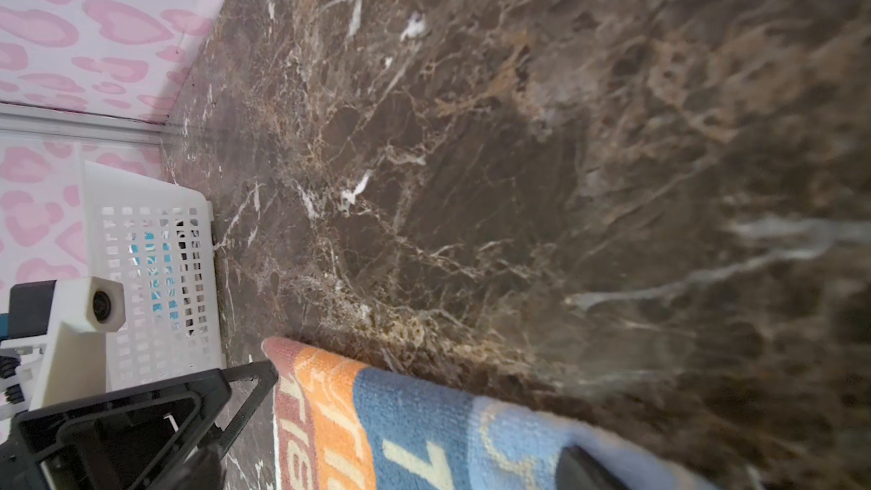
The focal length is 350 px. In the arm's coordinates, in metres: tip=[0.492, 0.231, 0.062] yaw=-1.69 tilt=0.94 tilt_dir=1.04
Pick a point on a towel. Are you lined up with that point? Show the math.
Towel: pixel (408, 468)
Going straight down, the gripper lands at: (468, 419)
Gap right in the picture ≈ -0.031 m
Gap up in the picture ≈ -0.034 m
Picture right, in the arm's axes = (cos(yaw), sin(yaw)) = (cos(-1.69), sin(-1.69)) = (-0.119, -0.993)
Picture up, in the arm's axes = (-sin(yaw), cos(yaw)) = (0.993, -0.119)
Move = gap right × picture right + gap up × picture up = -0.031 × (-0.119, -0.993) + (-0.034) × (0.993, -0.119) = (-0.030, 0.035) m
Target = tip + move = (0.492, 0.231) + (-0.030, 0.035) = (0.462, 0.266) m
Length of the move = √((-0.030)² + 0.035²) = 0.046 m
Lined up (within 0.02 m)? 0.046 ≥ 0.02, so no
